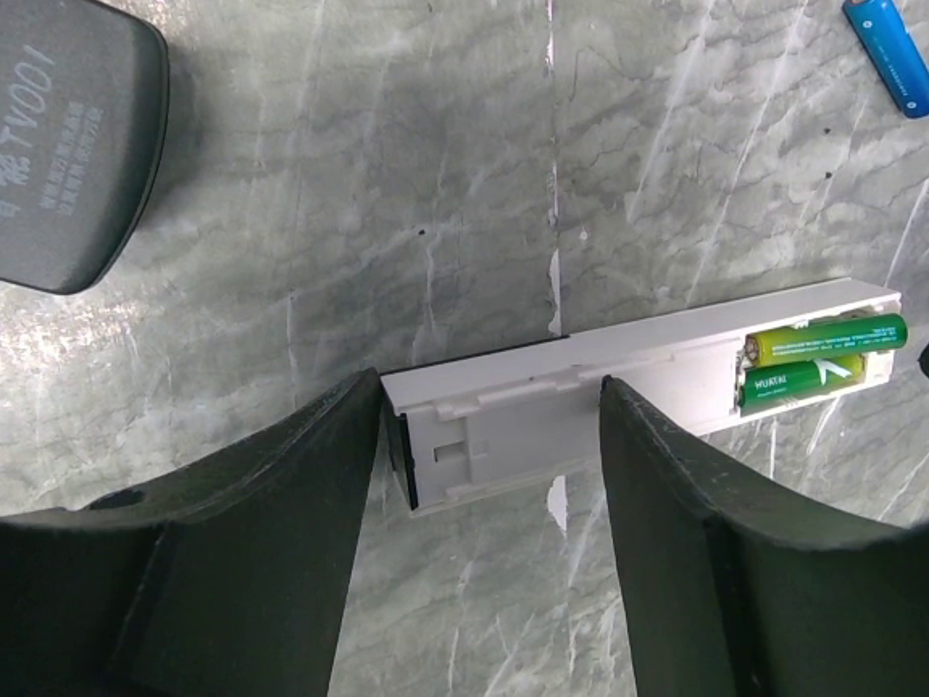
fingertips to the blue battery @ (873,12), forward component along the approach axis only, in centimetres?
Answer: 8.9 cm
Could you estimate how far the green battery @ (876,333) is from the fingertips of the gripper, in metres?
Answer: 0.108 m
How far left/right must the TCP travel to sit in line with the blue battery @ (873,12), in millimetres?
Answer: right: 101 mm
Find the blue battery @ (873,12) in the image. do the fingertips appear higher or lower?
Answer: lower
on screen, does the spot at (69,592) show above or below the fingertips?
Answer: below
